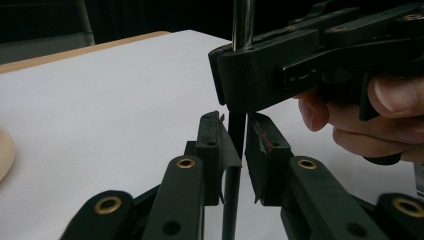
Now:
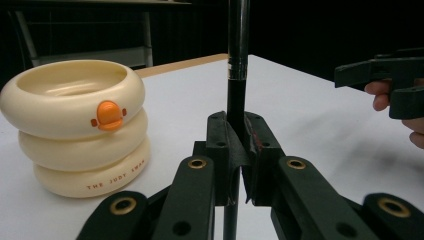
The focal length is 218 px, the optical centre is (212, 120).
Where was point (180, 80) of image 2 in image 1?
[95, 62]
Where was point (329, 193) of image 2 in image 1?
on the gripper
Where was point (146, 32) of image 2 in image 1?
[83, 15]
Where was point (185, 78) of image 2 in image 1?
[103, 60]
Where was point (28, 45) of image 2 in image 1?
out of view
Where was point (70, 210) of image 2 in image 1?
out of view
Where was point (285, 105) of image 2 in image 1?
hidden
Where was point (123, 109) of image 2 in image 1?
out of view
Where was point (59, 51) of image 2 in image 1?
out of view
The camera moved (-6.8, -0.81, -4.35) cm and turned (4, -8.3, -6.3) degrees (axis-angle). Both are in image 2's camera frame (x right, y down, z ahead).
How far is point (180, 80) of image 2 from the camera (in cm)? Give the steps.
In image 1: (95, 62)
Lens distortion: small
With the camera's turn undone = (95, 62) rotated by (-4, 8.3, 6.3) degrees = (140, 71)
Shift in x = 140 - 180 = -40 px
Pixels from centre = 140 - 212 = -72 px
Depth = (focal length · move right - pixels from centre · move ahead) / shift = (218 · (-6.8) - (-72) · (-4.35)) / (-40) = (-1482.4 - 313.2) / (-40) = -1795.6 / (-40) = 44.9 cm
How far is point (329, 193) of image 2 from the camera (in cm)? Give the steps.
In image 1: it moves with the camera, so can't triangulate
Estimated depth ≈ 5.9 cm
